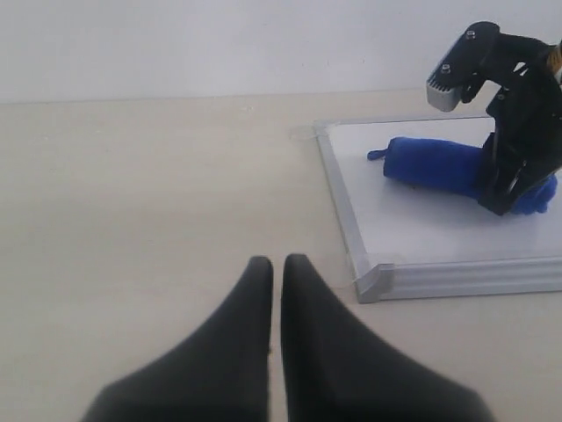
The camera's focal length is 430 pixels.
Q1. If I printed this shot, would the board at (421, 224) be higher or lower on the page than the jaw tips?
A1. higher

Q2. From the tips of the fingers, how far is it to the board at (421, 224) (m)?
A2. 0.308 m

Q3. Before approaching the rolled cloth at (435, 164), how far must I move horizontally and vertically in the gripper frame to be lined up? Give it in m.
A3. 0.150 m to the right, 0.052 m down

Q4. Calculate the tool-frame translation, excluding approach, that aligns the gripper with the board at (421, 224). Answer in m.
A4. 0.130 m to the right, 0.097 m down

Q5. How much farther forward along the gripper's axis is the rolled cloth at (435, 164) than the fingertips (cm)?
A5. 30.4 cm

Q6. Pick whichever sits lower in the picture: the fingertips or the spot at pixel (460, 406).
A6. the spot at pixel (460, 406)

